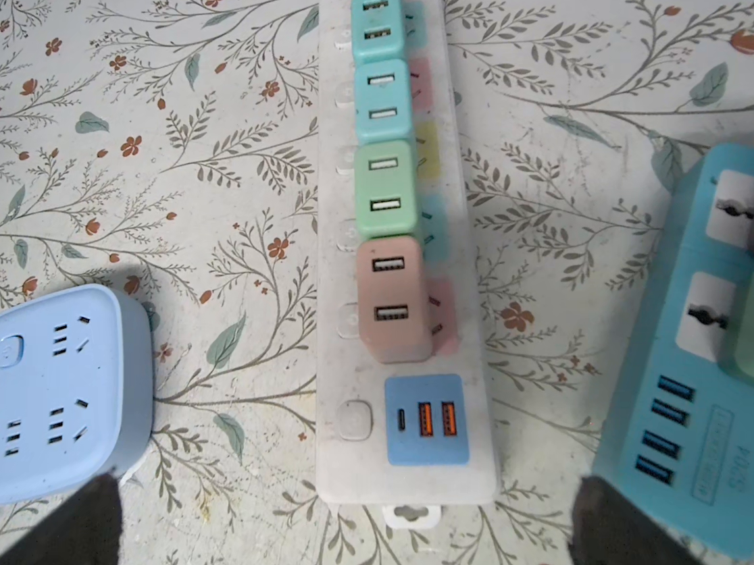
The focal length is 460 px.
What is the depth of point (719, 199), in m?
0.20
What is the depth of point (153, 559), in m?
0.23
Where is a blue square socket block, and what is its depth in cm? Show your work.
Position in the image: (423, 399)
Edges: (386, 422), (464, 418)
Span in pixels = sqrt((464 - 386)**2 + (422 - 418)**2) = 78 px
Actual span ~ 3.4 cm
Distance from the camera = focal length * actual span / span in pixels = 460 * 3.4 / 78 = 20.1 cm
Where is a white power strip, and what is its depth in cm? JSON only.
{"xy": [360, 478], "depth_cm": 19.4}
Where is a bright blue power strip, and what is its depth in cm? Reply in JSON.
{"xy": [693, 433], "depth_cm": 17.4}
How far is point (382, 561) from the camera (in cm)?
20.7
